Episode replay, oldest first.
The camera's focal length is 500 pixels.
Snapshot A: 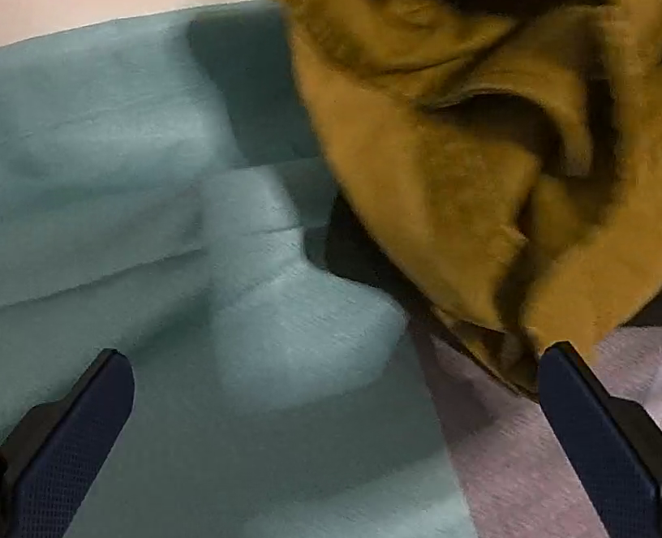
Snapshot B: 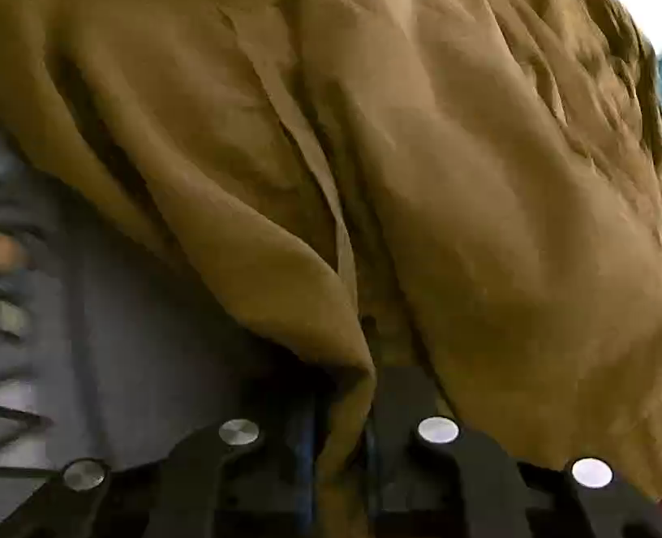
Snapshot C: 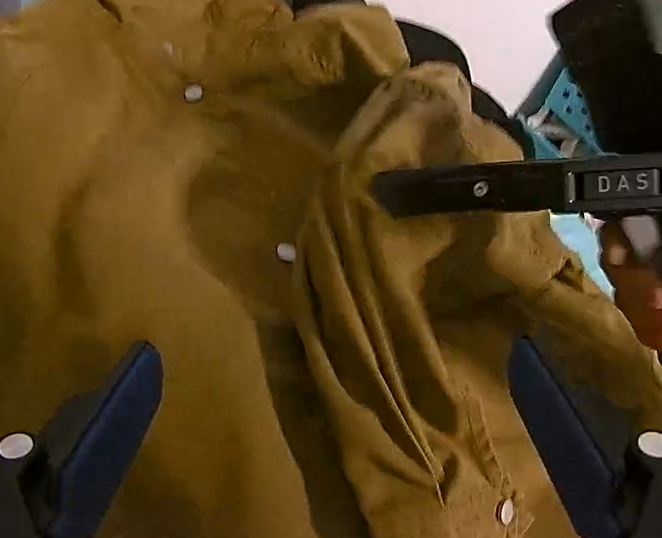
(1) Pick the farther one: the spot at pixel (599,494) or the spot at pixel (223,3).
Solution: spot at pixel (223,3)
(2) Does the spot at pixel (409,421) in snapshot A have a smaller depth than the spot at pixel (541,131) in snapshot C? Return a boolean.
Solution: True
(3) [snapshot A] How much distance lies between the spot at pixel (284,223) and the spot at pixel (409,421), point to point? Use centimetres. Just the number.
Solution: 9.2
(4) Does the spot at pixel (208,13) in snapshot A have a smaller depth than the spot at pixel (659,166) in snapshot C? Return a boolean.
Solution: False
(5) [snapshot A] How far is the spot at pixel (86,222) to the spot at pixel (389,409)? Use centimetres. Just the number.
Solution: 14.6
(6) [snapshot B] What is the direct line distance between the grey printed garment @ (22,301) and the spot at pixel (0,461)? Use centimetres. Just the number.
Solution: 3.4
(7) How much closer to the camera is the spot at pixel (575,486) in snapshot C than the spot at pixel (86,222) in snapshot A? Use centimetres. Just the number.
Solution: 12.2
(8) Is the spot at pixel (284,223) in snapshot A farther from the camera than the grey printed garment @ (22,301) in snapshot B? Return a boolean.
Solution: True
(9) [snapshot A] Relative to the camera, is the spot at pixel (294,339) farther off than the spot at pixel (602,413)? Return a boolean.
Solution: True
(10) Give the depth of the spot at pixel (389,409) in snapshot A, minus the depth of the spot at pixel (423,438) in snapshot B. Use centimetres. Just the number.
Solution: 8.4
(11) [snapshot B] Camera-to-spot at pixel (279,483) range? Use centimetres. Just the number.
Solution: 7.3
